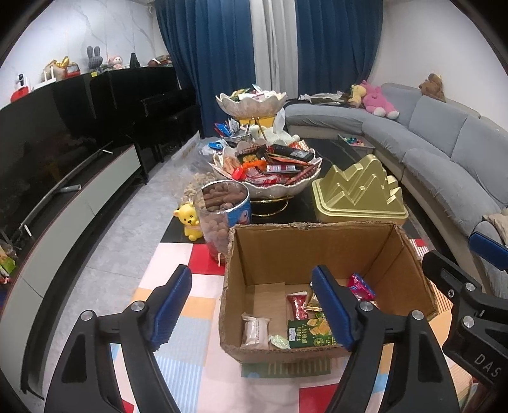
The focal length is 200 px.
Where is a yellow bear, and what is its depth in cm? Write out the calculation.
Position in the image: (187, 215)
Opposite edges: (181, 205), (199, 238)
Span in pixels = sqrt((199 - 181)**2 + (238 - 205)**2) = 38 px
True span ~ 8.4 cm
Depth = focal length * true span / span in pixels = 200 * 8.4 / 38 = 44.2 cm
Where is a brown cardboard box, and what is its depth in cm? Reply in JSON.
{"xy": [272, 260], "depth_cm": 27.9}
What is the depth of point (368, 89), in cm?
173.0
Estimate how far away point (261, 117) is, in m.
0.460
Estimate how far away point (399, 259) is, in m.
0.213
